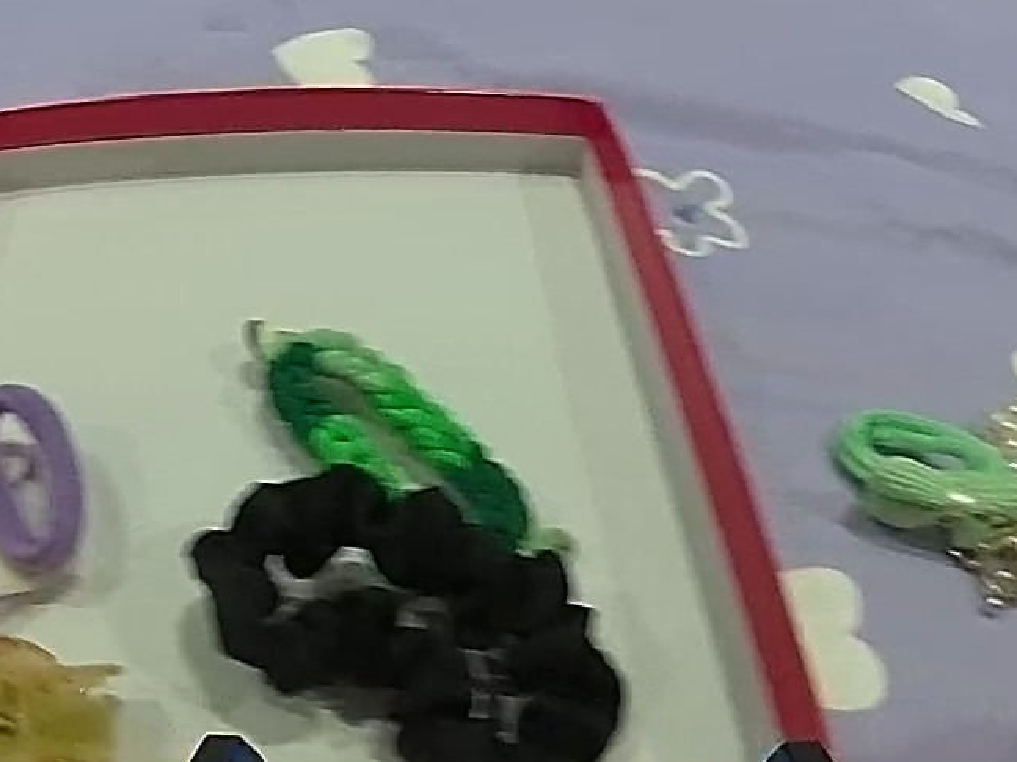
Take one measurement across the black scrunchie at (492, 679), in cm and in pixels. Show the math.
Real size ≈ 8.6 cm
Edge pixels: (242, 500), (602, 752)
Apparent size = √((602 − 242)² + (752 − 500)²) = 439 px
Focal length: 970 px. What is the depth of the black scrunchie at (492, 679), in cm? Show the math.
Distance from the camera = focal length × real size / apparent size = 970 × 8.6 / 439 = 19.0 cm
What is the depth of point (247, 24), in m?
0.320
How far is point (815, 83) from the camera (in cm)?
34.0
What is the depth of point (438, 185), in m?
0.289
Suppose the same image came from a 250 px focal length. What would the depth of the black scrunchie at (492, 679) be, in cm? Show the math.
Distance from the camera = focal length × real size / apparent size = 250 × 8.6 / 439 = 4.9 cm
